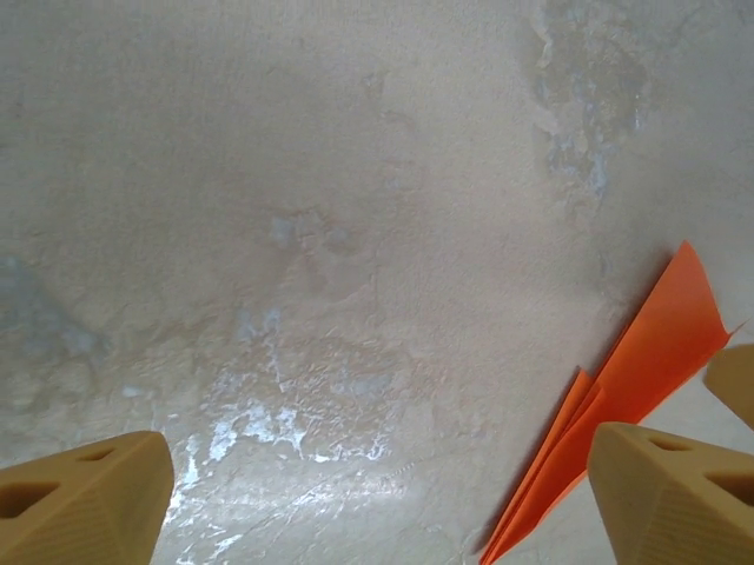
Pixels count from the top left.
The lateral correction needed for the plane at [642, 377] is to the right.
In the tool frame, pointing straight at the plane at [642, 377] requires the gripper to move down.
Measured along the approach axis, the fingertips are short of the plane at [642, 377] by 12.5 centimeters.
